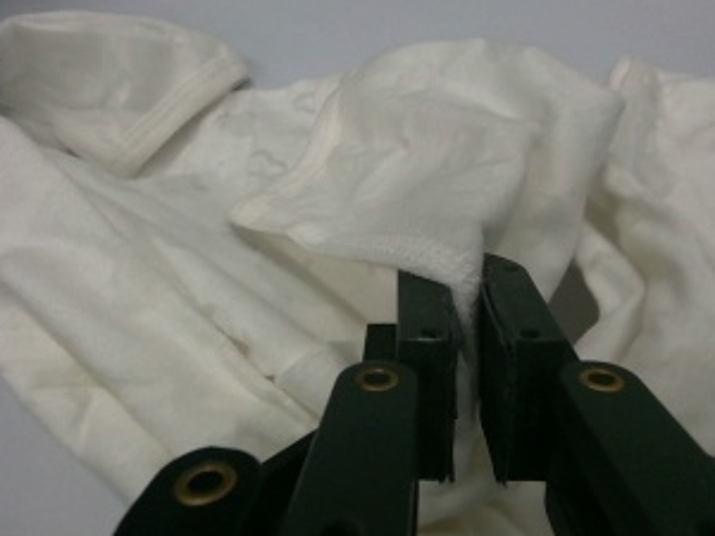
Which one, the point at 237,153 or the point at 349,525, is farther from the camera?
the point at 237,153

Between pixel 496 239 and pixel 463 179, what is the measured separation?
0.016 metres

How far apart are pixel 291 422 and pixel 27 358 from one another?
0.227 feet

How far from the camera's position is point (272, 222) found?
5.85 inches

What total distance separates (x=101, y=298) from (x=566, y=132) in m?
0.136

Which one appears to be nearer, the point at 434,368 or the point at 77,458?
the point at 434,368

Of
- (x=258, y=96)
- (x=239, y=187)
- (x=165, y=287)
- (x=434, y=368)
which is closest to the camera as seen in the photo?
(x=434, y=368)

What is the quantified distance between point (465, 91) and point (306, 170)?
5.8 centimetres

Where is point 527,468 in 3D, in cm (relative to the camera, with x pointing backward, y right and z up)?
(-7.6, 2.6, -3.0)

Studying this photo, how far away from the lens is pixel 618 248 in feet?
0.454

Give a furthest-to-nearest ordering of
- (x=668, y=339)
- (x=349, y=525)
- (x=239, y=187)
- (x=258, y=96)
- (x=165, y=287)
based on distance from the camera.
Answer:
(x=258, y=96)
(x=239, y=187)
(x=165, y=287)
(x=668, y=339)
(x=349, y=525)

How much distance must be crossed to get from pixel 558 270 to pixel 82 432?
0.379 ft

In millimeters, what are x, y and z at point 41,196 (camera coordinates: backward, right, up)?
(-154, -88, 20)

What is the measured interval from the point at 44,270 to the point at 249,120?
0.313 feet

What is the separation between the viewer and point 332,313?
0.484 ft

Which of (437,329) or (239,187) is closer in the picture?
(437,329)

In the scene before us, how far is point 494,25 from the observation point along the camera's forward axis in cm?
22.1

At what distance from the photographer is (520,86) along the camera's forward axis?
162mm

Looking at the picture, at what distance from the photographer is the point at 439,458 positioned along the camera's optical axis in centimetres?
7.8

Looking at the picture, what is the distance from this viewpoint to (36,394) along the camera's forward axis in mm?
125

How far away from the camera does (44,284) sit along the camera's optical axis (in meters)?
0.135

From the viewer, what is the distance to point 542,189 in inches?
5.45

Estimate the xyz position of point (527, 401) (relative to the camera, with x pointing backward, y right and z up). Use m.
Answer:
(-0.074, 0.025, -0.019)
